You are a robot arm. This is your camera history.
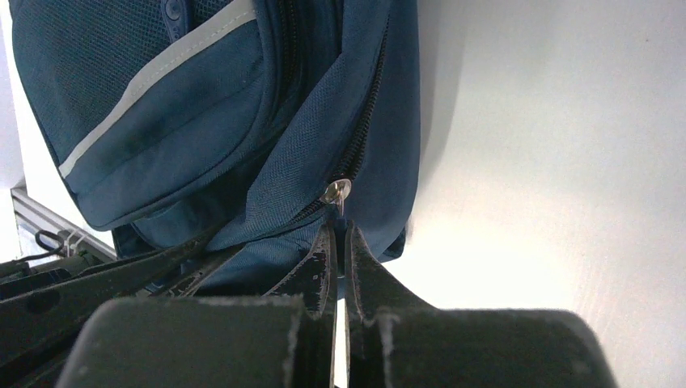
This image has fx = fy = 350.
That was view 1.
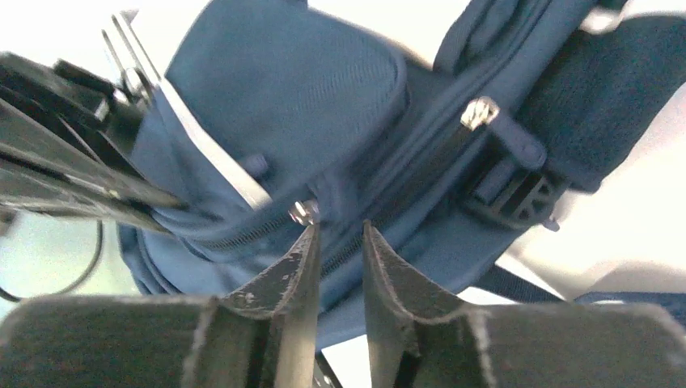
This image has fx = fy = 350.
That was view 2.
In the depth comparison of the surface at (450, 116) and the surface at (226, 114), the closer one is the surface at (450, 116).
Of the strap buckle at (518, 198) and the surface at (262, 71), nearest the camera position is the strap buckle at (518, 198).
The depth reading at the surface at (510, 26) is 0.168 m.
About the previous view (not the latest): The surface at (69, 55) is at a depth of 0.177 m.
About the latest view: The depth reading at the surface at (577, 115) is 0.163 m.
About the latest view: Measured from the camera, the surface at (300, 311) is 0.088 m away.
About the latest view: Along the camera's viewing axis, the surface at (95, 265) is 0.430 m out.
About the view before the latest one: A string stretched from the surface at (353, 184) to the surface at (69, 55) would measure 0.161 m.
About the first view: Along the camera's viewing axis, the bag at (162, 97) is 0.155 m out.
